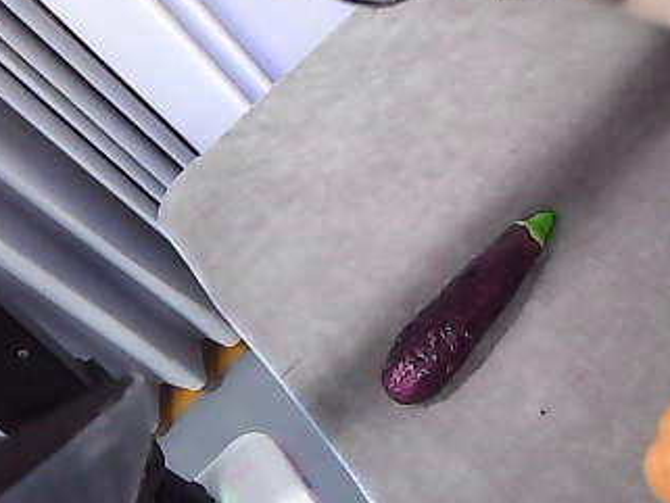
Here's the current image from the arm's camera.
is a 50 mm opening between the fingers too small for the eggplant?
A: No
B: Yes
A
Which direction must the eggplant be moved, horizontally, to be centred in the photograph?
A: right
B: left
B
